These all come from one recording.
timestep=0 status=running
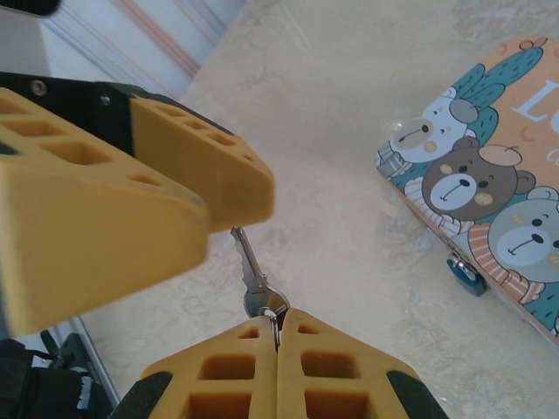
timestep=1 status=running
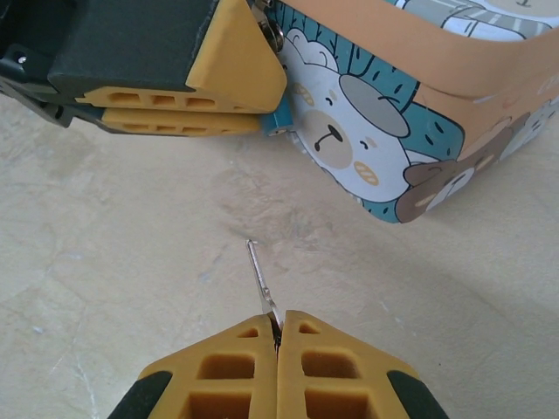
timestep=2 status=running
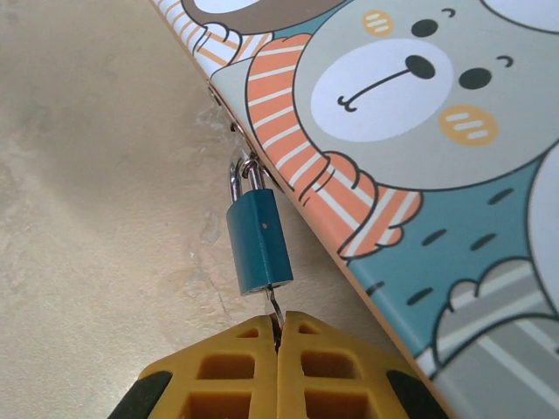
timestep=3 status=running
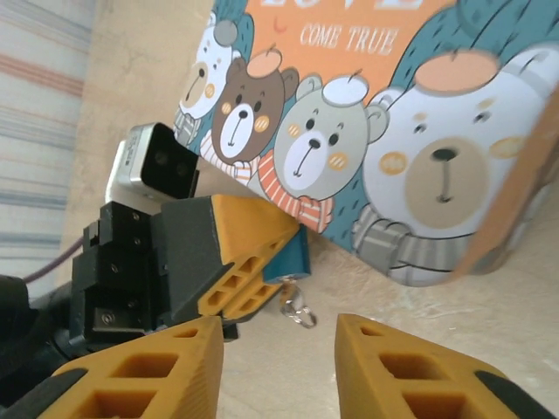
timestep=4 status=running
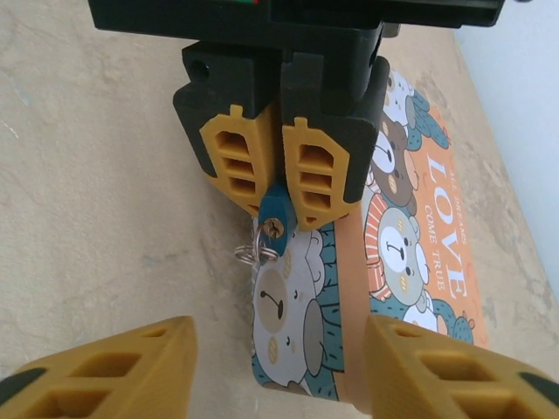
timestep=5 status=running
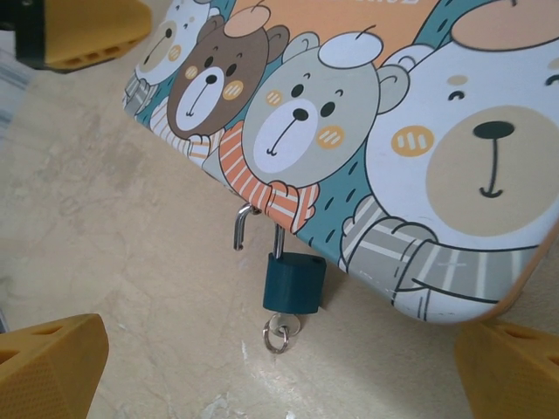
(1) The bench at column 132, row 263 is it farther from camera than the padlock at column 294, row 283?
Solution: Yes.
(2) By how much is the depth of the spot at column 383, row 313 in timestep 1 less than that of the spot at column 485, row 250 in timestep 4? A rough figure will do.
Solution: 231mm.
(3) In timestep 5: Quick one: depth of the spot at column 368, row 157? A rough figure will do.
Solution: Approximately 81mm.
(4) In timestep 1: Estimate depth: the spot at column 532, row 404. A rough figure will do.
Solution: Approximately 134mm.
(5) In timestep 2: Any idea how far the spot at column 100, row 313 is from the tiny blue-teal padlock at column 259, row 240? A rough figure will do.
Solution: Approximately 97mm.
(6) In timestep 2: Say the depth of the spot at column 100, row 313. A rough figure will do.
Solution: Approximately 139mm.
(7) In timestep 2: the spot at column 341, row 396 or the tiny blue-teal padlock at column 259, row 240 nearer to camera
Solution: The spot at column 341, row 396.
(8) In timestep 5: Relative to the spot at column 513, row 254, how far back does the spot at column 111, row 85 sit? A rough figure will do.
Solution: Approximately 298mm.
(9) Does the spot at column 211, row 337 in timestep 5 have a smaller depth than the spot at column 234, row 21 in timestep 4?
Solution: No.
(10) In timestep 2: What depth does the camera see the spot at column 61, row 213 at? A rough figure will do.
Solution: Approximately 167mm.
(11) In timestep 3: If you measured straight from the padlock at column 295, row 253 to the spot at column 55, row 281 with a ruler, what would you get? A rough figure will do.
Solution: Approximately 623mm.
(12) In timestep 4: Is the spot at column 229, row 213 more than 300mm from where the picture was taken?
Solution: No.
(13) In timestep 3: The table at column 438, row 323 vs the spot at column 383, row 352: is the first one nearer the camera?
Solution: No.
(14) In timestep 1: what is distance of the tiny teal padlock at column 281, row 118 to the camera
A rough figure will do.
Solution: Approximately 136mm.
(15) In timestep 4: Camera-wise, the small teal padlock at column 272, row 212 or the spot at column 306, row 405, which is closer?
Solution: The small teal padlock at column 272, row 212.
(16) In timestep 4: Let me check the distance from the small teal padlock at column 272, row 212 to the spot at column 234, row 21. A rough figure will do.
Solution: Approximately 65mm.
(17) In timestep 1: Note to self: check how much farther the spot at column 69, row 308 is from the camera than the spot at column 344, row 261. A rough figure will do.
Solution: Approximately 32mm.
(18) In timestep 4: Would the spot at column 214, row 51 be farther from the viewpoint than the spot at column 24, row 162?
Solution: No.
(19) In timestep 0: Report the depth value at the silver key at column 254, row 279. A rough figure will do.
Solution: Approximately 97mm.
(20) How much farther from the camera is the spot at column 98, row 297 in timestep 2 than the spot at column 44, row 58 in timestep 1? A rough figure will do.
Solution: 54mm.
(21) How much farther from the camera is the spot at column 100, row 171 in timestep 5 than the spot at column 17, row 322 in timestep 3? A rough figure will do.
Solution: 149mm.
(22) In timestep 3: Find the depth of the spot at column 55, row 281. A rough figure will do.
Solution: Approximately 609mm.
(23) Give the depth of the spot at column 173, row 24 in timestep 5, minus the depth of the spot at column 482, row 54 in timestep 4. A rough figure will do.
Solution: -410mm.
